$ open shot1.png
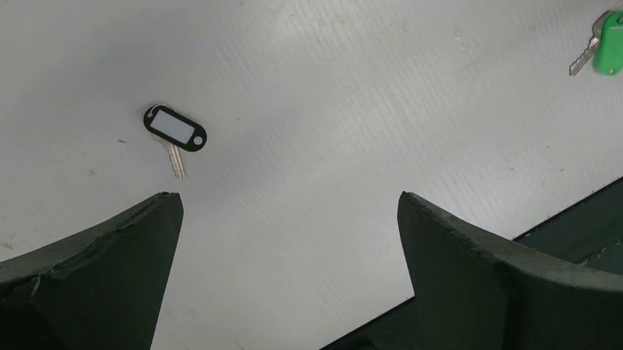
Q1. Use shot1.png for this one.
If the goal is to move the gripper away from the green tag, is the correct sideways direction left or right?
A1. left

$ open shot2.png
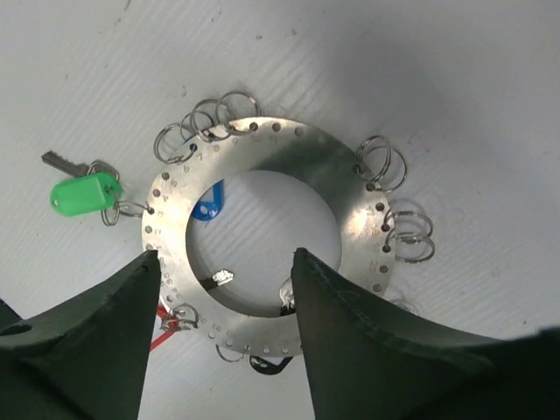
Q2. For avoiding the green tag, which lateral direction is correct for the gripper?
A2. right

